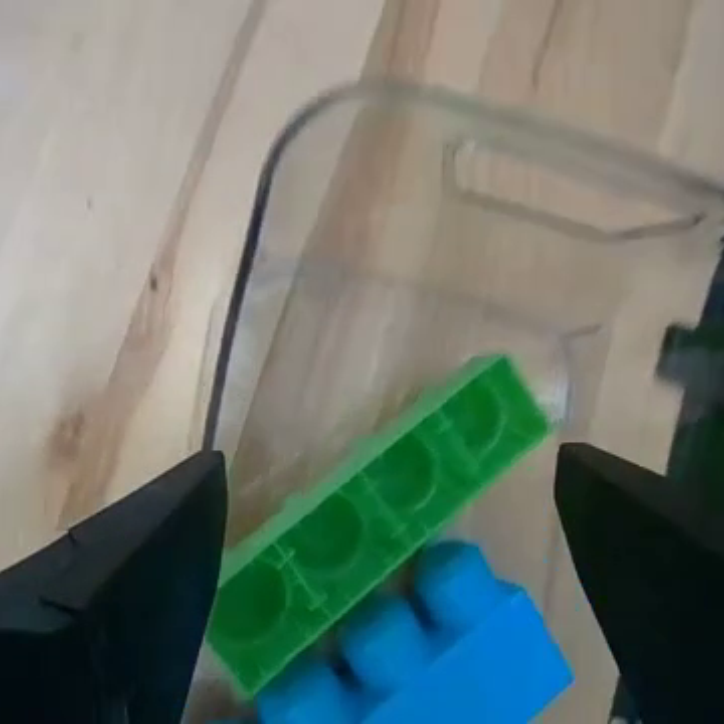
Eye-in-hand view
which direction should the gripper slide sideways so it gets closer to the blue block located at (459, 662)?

right

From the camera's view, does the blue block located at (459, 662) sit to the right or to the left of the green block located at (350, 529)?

right

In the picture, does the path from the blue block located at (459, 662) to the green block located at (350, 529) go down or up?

up

